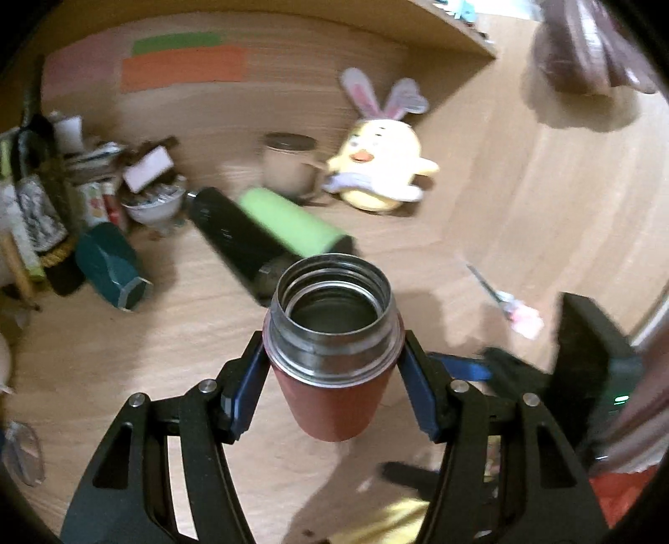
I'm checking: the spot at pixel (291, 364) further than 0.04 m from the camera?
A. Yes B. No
A
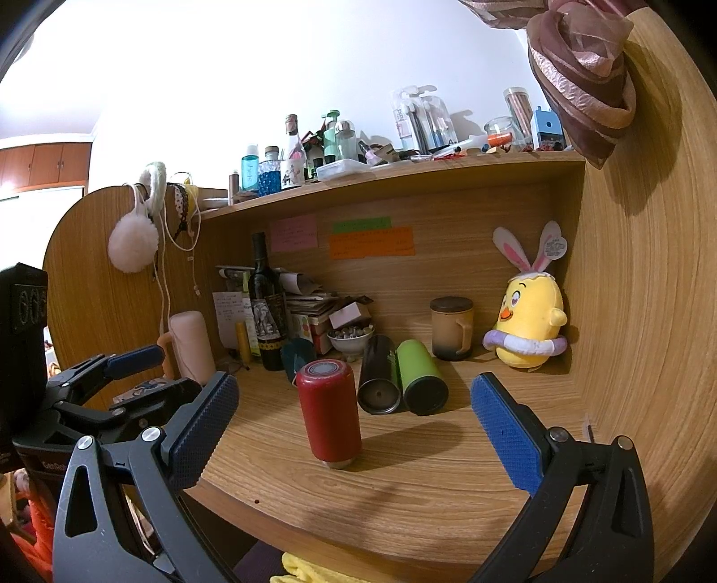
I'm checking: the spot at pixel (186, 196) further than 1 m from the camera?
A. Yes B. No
B
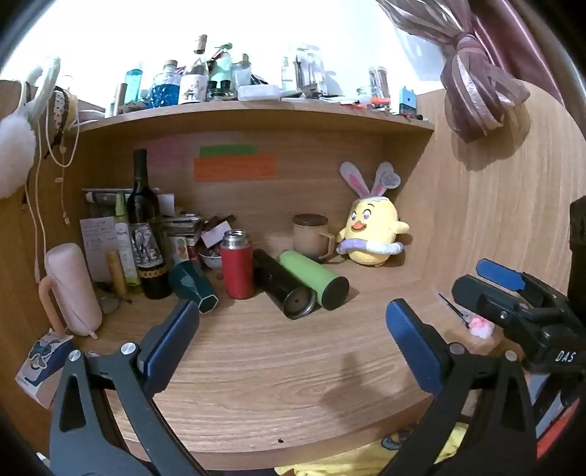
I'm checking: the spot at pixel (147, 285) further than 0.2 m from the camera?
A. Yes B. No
A
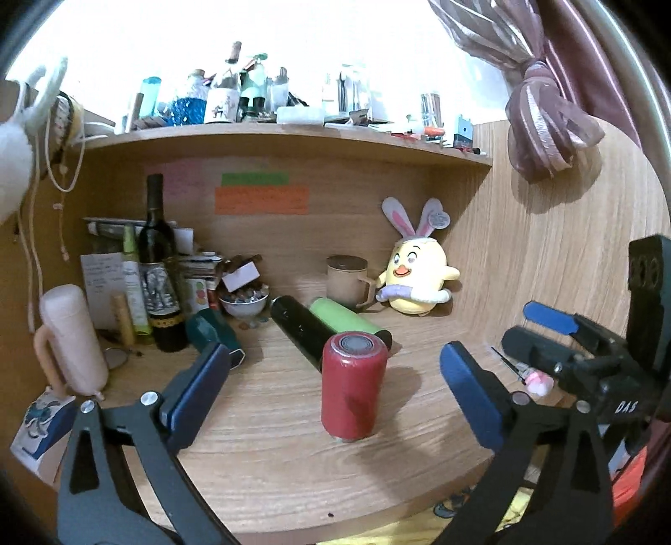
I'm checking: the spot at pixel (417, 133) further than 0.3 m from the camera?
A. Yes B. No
A
